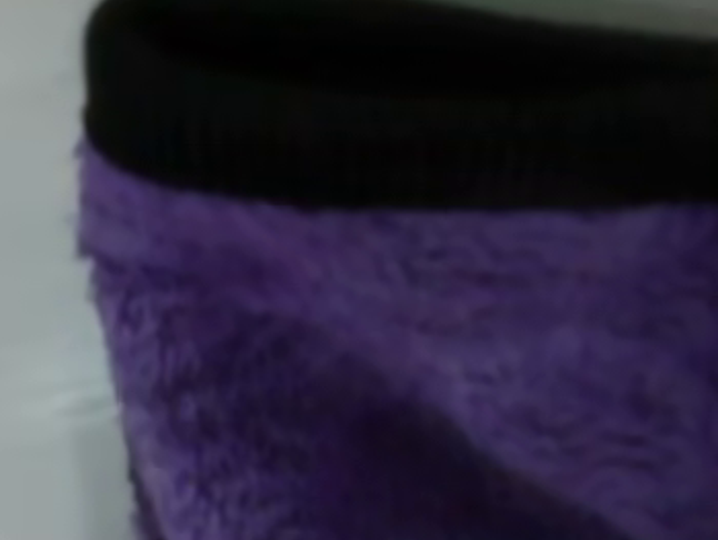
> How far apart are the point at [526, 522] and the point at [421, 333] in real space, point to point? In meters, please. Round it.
0.02 m
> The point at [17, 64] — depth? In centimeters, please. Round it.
10 cm
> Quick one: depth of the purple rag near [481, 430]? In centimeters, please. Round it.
12 cm
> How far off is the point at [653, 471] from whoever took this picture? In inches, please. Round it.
5 in
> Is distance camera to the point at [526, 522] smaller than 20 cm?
Yes
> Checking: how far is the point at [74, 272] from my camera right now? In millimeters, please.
111 mm
